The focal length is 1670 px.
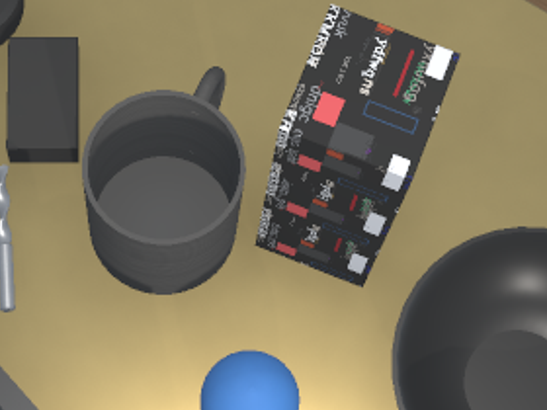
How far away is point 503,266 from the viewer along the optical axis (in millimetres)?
993

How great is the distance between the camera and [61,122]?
0.997 metres

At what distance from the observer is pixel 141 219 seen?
3.305 ft

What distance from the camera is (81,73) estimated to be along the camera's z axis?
3.403 feet
